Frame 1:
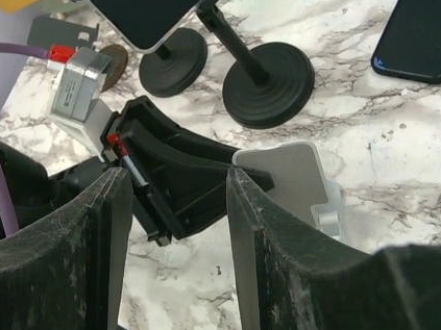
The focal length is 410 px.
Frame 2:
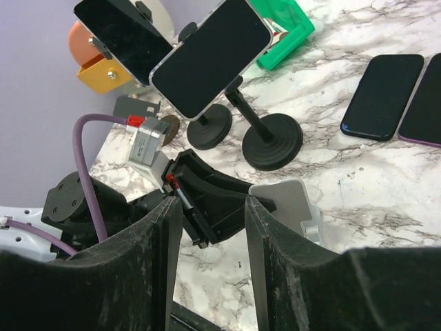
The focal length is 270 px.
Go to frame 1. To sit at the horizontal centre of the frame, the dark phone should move left.
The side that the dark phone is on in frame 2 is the right.
